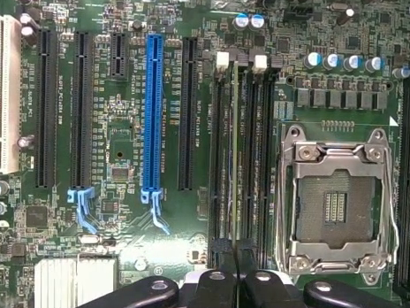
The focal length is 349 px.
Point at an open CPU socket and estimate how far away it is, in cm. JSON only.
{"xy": [334, 203], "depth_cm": 22.2}
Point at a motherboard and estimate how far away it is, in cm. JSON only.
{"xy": [112, 217], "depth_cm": 21.0}
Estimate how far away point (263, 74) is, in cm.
20.4
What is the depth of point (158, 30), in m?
0.209
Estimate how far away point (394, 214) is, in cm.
22.8
